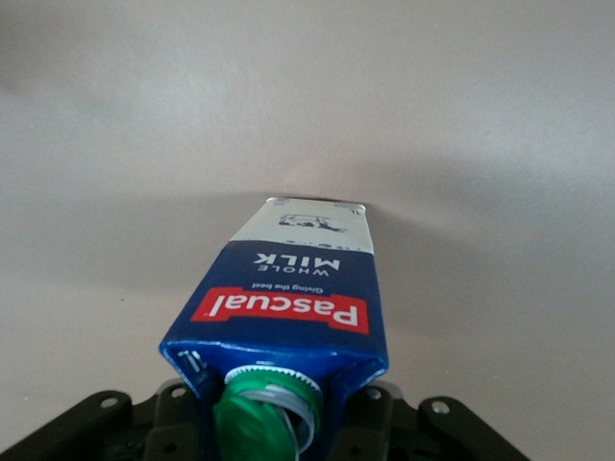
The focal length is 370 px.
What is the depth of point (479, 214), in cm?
31.3
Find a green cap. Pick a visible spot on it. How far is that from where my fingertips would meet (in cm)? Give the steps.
Where the fingertips would meet: pixel (287, 375), depth ≈ 16.4 cm
Green cap: pixel (257, 429), depth ≈ 10.7 cm
Forward = object depth - fingertip depth = 10.7 - 16.4 = -5.7 cm
Right of the fingertips ≈ -0.5 cm
Down from the fingertips ≈ -0.6 cm
Straight-line distance = √(forward² + right² + down²) = √((-5.7)² + (-0.5)² + (-0.6)²) = 5.8 cm
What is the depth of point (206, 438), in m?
0.109
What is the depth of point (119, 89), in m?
0.292
